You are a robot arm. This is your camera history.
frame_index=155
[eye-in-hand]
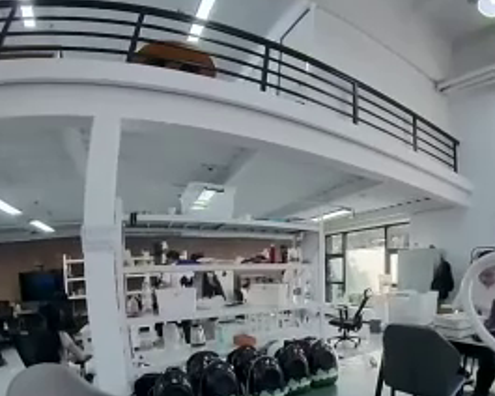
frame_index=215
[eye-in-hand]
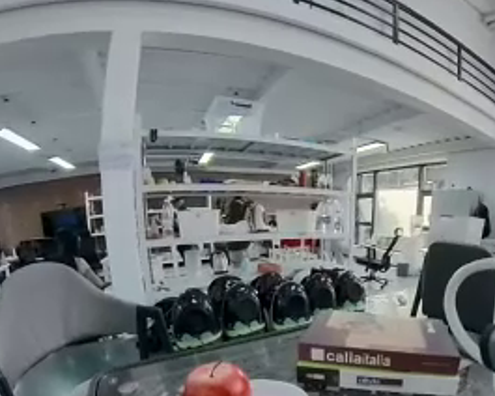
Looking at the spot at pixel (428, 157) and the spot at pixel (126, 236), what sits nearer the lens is the spot at pixel (126, 236).
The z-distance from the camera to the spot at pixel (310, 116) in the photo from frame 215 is 4.65 m.
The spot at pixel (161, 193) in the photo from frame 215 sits 2.46 m from the camera.
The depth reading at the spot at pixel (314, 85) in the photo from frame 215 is 3.61 m.
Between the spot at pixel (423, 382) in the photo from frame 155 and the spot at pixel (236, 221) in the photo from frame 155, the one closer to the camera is the spot at pixel (423, 382) in the photo from frame 155.
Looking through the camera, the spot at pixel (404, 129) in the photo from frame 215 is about 4.59 m away.
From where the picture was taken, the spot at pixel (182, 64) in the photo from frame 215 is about 3.42 m away.
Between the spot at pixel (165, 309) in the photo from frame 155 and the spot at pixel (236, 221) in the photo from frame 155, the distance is 0.99 m.
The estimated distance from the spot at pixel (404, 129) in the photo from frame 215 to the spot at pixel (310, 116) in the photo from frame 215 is 1.63 m.
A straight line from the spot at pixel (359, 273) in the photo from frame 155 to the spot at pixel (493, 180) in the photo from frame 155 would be 3.54 m long.
